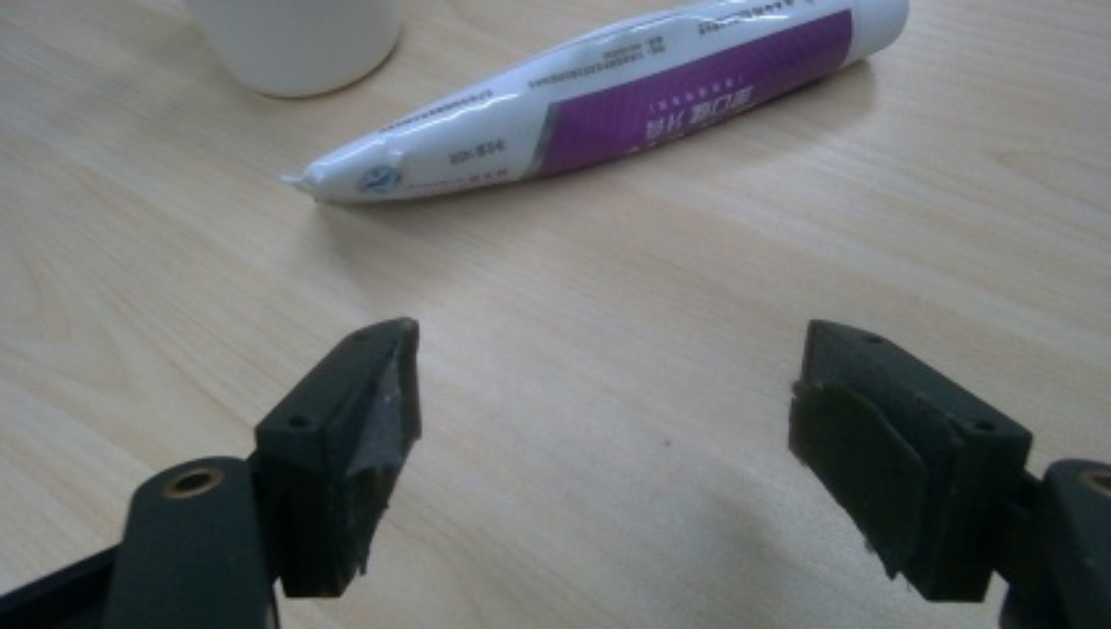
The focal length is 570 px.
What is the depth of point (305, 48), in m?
0.197
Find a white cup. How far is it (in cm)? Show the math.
Pixel: (300, 45)
Edge pixels: (216, 48), (391, 48)
Span in the image = 391 − 216 = 175 px
Real span ≈ 6.2 cm
Depth = focal length × real span / span in the image = 570 × 6.2 / 175 = 20.2 cm
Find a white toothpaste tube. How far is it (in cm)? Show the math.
Pixel: (664, 72)
Edge pixels: (579, 40), (620, 156)
Span in the image = √((620 − 579)² + (156 − 40)²) = 123 px
Real span ≈ 3.5 cm
Depth = focal length × real span / span in the image = 570 × 3.5 / 123 = 16.2 cm
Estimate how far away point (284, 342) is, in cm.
15.8
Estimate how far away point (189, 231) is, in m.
0.185
